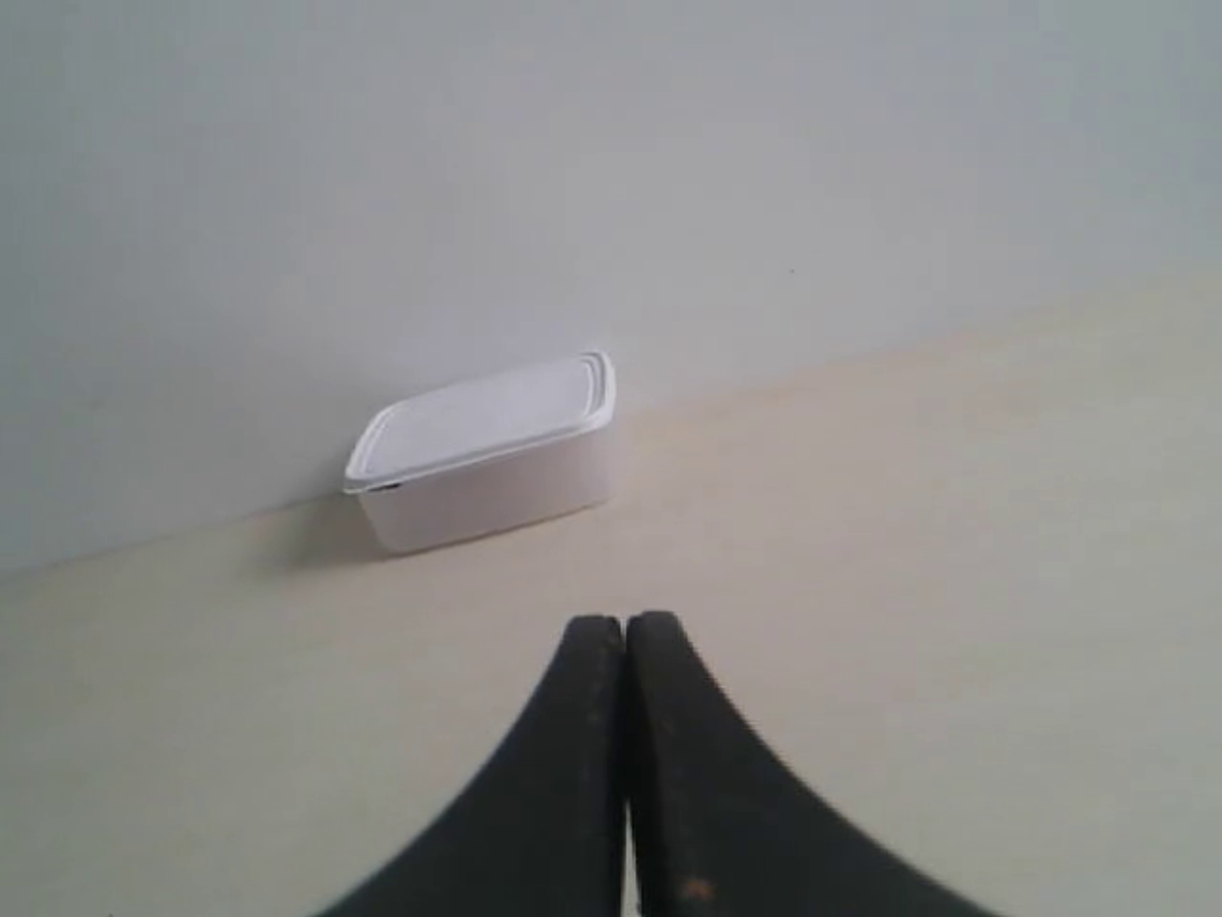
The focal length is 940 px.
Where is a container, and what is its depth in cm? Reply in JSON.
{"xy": [493, 453], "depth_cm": 60.2}
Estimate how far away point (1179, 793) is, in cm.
33.0
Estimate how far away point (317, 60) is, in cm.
62.5
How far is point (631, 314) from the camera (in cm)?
70.7
